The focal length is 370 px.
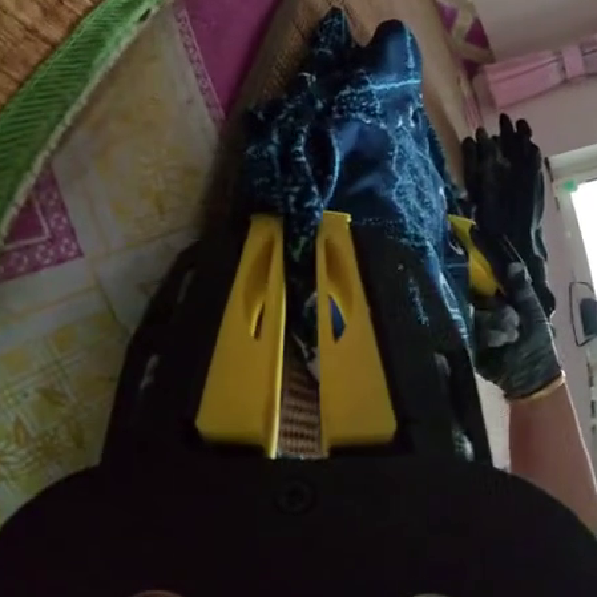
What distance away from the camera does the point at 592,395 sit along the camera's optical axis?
1.211 m

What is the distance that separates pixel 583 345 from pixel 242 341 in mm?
1640

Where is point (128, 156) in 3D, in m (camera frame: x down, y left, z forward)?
(-0.057, 0.073, 0.141)

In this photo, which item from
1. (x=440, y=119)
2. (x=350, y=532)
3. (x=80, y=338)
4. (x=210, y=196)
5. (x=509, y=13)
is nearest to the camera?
(x=350, y=532)

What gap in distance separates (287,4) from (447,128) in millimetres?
605

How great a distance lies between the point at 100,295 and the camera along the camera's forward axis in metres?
0.129

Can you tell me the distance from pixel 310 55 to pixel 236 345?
246 mm

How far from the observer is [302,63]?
0.238 m

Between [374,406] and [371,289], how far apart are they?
0.098 feet

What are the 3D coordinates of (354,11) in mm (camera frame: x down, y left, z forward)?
(-330, -66, 349)

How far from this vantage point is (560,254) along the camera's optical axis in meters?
1.389

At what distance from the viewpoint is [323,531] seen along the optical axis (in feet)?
0.166

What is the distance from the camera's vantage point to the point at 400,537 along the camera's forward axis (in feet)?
0.161

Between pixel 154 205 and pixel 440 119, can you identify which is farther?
pixel 440 119

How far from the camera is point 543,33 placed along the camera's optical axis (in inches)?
57.20

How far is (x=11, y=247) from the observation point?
102 millimetres

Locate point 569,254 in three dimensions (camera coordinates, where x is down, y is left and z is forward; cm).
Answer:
(-13.1, -116.9, 137.1)

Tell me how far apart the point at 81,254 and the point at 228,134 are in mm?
105

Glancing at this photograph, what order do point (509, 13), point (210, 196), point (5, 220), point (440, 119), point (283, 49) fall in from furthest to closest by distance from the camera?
point (509, 13)
point (440, 119)
point (283, 49)
point (210, 196)
point (5, 220)

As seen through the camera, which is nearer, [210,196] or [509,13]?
[210,196]

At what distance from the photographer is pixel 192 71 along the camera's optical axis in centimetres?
16.9

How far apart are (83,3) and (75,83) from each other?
3.6 cm

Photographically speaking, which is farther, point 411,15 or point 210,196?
point 411,15
